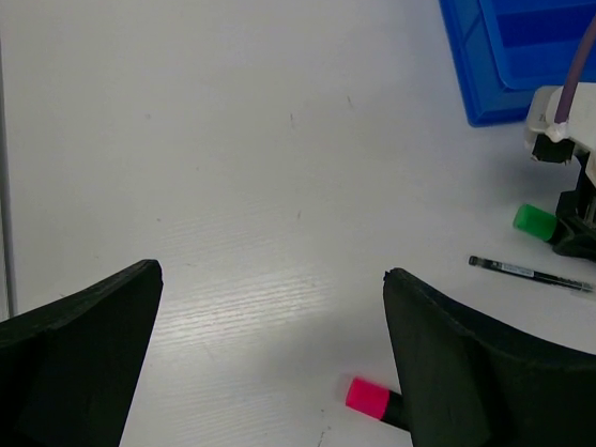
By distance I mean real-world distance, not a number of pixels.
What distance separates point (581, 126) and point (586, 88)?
26mm

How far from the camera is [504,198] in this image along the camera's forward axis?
0.421m

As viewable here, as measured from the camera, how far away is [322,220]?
1.369 ft

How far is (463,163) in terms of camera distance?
0.430 meters

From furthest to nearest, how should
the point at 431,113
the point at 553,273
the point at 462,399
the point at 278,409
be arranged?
1. the point at 431,113
2. the point at 553,273
3. the point at 278,409
4. the point at 462,399

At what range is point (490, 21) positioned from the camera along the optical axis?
1.219 feet

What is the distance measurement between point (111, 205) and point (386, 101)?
0.305 meters

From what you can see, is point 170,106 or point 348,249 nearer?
point 348,249

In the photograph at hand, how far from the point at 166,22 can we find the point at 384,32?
24.5 centimetres

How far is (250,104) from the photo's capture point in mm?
446

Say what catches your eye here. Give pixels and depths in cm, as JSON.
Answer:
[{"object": "dark pen", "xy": [544, 276], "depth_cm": 39.9}, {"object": "tray", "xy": [479, 61], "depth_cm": 40.0}, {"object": "pink highlighter", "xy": [369, 396], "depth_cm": 36.7}]

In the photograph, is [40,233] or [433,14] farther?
[433,14]

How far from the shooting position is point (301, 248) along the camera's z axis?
411mm

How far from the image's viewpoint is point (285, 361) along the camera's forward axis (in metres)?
0.388

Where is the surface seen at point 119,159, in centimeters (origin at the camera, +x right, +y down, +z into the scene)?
(-18.7, -6.7, 43.4)

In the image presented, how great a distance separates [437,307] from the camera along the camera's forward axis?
0.101 m

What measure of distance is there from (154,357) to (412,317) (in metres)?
0.336

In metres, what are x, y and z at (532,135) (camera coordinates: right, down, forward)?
(0.160, -0.060, 0.289)
